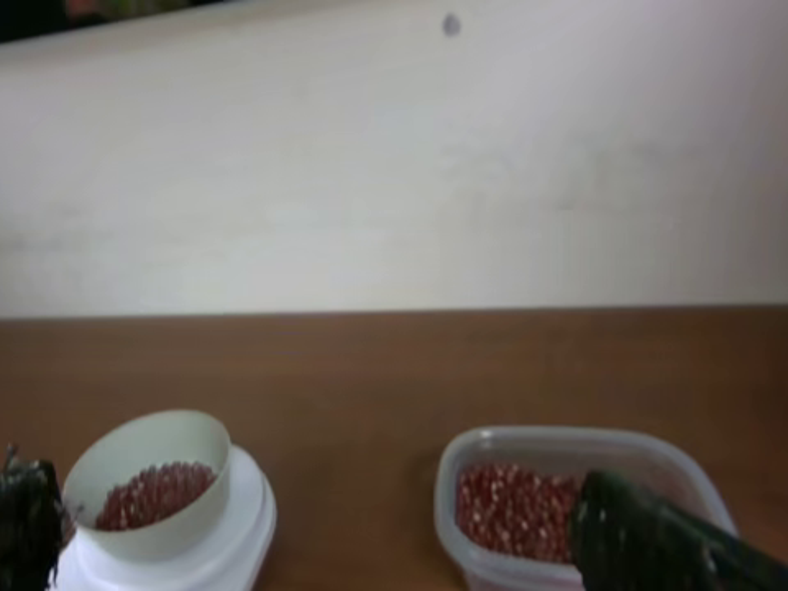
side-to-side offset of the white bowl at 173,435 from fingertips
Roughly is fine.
13 cm left
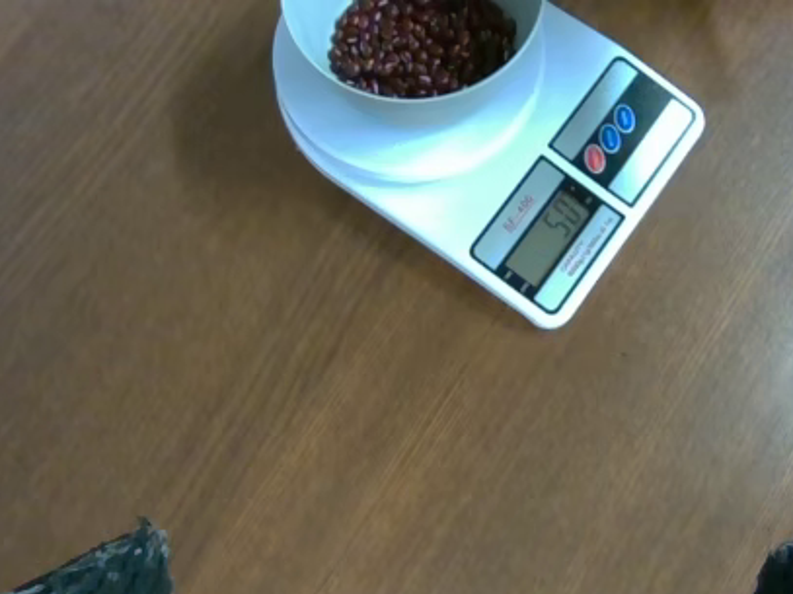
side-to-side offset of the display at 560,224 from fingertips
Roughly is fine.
5 cm right
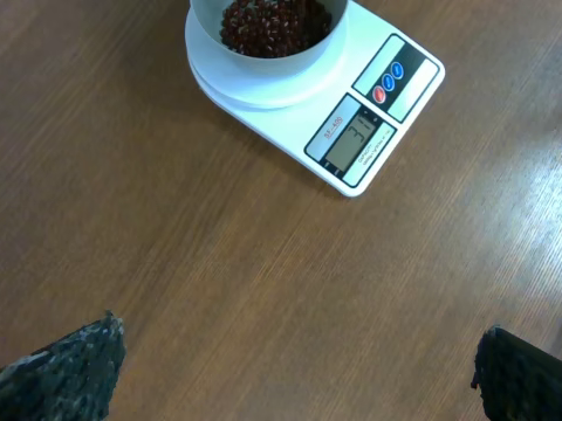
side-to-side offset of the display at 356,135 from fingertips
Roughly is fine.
4 cm right
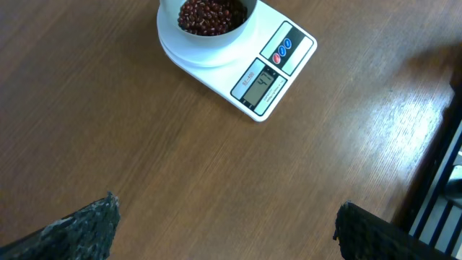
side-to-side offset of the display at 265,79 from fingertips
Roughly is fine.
5 cm right
